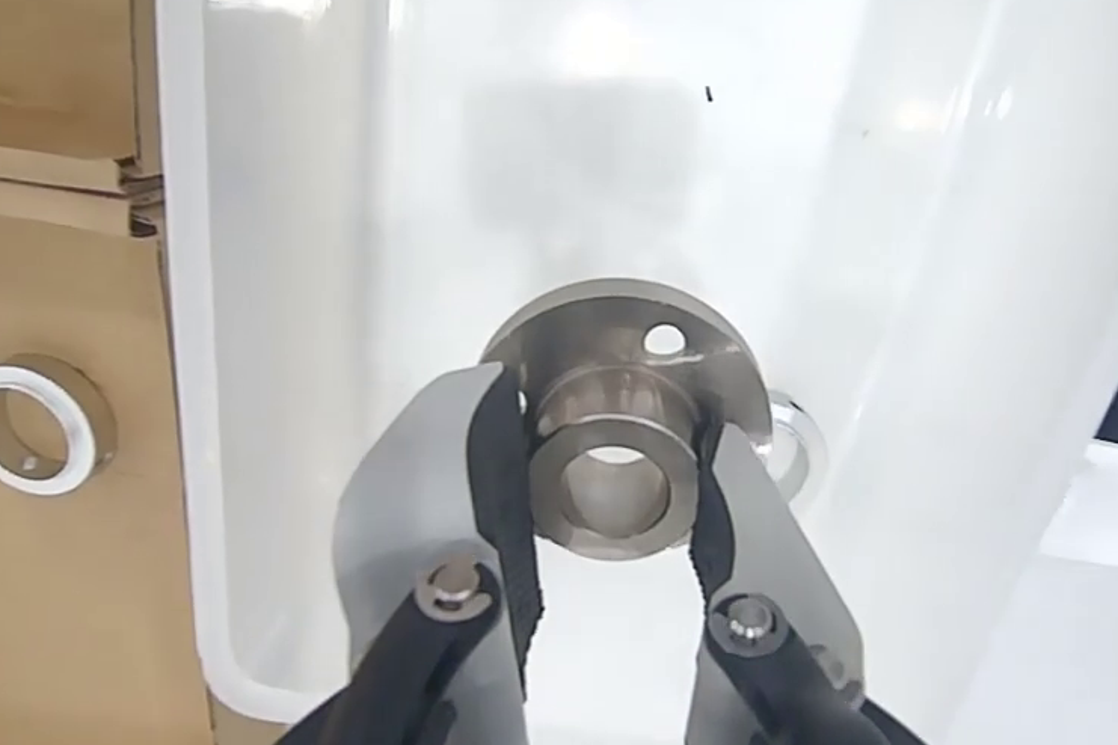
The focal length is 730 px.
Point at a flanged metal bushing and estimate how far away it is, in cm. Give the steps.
Pixel: (620, 337)
Endpoints: (593, 281), (679, 543)
Size in pixels = √((679 − 593)² + (543 − 281)²) = 276 px
Real size ≈ 5.0 cm
Depth = focal length × real size ÷ size in pixels = 730 × 5.0 ÷ 276 = 13.2 cm
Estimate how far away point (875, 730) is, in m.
0.079
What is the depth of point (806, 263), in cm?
23.2
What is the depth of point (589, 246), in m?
0.230
